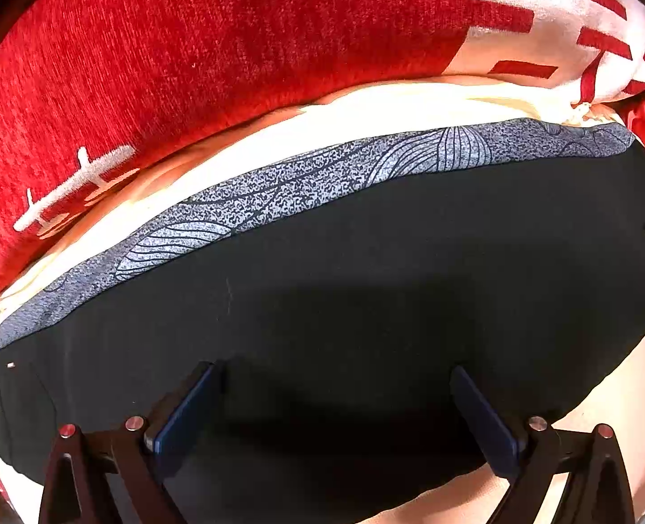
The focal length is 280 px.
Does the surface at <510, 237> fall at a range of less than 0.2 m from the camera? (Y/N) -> Y
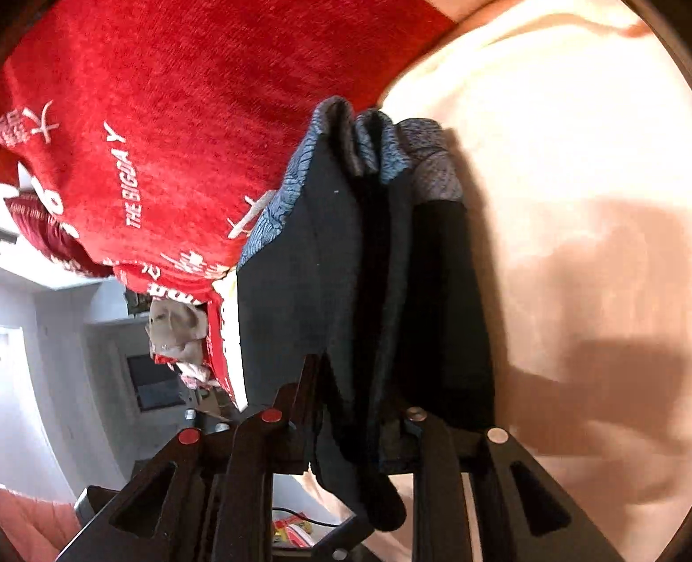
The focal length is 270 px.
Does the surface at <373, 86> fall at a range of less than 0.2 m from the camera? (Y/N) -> Y
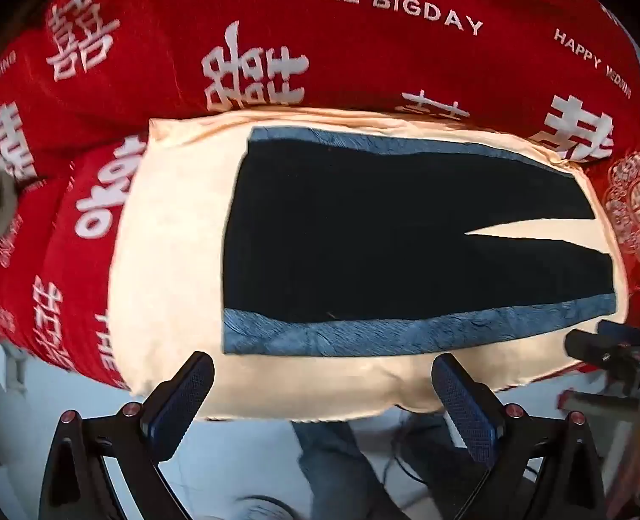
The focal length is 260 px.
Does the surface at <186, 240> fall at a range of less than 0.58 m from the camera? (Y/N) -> Y
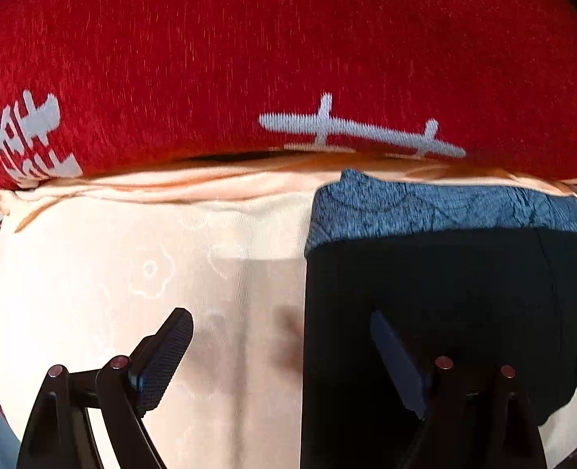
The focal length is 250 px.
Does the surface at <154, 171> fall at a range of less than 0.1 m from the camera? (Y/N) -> N
